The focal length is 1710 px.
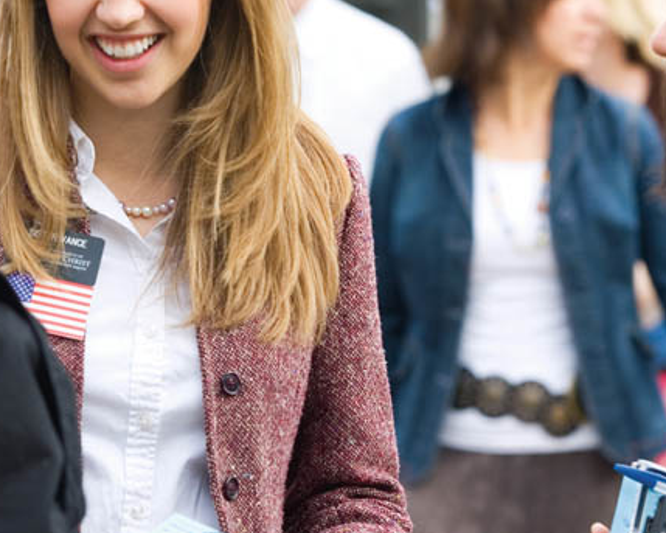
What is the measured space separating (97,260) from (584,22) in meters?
2.65

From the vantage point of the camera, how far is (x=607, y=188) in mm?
4466

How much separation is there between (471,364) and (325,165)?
195 centimetres

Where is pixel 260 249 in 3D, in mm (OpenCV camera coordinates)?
(-102, -24, 2399)

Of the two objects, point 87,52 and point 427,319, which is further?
point 427,319

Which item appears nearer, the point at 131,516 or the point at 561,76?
the point at 131,516

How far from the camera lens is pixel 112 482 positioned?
2.31 meters

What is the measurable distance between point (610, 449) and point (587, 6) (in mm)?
1240

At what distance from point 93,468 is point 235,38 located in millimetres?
678

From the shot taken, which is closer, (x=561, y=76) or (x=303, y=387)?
(x=303, y=387)

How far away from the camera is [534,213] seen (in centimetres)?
447

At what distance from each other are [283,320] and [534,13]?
2537 mm

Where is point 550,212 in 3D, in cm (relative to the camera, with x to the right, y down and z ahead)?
(56, -14, 443)

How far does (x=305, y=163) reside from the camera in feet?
8.31

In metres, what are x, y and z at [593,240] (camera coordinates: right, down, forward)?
(0.67, -0.07, 4.41)

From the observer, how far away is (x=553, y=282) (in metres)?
4.45

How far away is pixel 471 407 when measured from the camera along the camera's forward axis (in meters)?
4.44

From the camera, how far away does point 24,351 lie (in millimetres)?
1672

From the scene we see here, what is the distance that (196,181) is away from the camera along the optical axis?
246 cm

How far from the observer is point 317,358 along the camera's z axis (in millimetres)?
2501

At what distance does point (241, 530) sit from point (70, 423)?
61cm
